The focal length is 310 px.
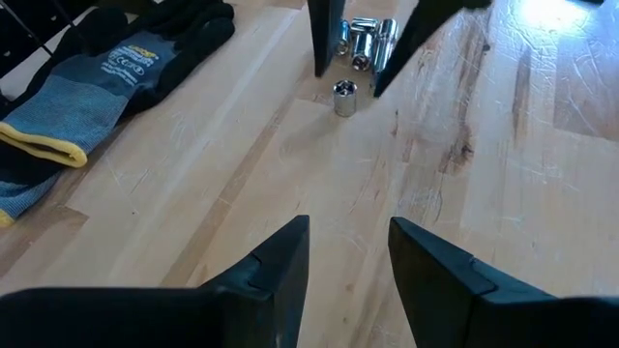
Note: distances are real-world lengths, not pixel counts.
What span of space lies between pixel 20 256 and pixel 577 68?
0.41 metres

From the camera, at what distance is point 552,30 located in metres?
0.25

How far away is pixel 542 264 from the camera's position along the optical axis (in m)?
0.16

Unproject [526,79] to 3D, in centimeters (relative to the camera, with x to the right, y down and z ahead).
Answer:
(15.9, -7.3, 22.9)

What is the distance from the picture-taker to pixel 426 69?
0.805 ft

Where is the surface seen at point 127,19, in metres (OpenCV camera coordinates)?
(-0.174, -0.149, 0.292)

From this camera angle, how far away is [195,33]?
27.6 cm

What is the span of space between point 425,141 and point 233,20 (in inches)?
8.75

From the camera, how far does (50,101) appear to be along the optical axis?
23.4cm

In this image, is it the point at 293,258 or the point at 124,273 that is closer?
the point at 293,258

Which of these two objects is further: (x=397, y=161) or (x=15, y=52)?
(x=15, y=52)

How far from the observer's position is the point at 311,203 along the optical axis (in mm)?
195

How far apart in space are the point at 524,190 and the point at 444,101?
8.1 cm

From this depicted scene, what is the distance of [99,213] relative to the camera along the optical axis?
0.21 metres

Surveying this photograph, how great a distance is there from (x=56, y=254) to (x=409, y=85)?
0.27 meters

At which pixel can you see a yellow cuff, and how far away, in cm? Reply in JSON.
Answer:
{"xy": [56, 147], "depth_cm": 20.8}

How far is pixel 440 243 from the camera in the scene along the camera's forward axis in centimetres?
8.2

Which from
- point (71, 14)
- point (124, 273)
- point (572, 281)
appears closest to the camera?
point (572, 281)
